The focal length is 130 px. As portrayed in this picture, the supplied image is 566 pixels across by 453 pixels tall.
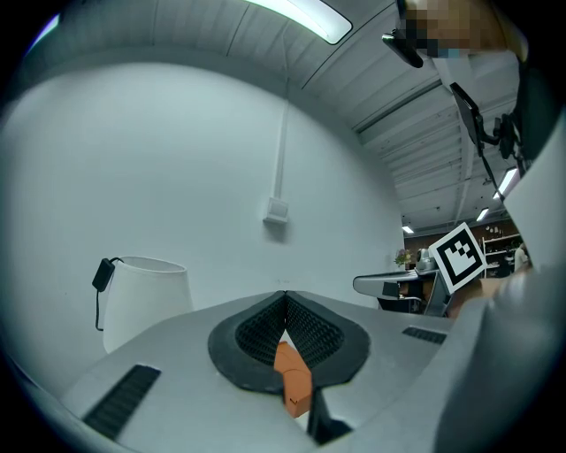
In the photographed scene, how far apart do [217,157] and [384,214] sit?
4.572 ft

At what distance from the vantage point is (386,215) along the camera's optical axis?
115.9cm

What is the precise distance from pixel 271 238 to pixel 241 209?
0.154 metres

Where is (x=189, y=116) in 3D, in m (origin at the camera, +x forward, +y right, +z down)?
(0.390, -0.400, -0.458)

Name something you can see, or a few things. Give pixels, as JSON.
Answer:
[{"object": "shade", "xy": [145, 295]}, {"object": "box", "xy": [294, 376]}]

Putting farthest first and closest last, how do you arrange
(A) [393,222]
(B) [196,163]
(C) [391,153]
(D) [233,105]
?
(C) [391,153] > (A) [393,222] > (D) [233,105] > (B) [196,163]

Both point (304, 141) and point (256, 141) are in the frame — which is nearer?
point (256, 141)

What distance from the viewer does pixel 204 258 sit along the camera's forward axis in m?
0.374

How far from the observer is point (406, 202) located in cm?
255.5

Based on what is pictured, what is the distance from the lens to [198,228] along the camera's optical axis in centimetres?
38.0

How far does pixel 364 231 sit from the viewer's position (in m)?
0.854

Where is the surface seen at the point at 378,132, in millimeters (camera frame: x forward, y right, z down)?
(1054, 977, -978)

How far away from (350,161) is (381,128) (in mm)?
703

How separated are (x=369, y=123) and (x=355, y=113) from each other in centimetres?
19.9

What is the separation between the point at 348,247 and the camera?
2.381 ft

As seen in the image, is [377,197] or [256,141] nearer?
[256,141]

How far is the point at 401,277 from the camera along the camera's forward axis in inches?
5.28

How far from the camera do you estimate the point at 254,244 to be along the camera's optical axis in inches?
18.13
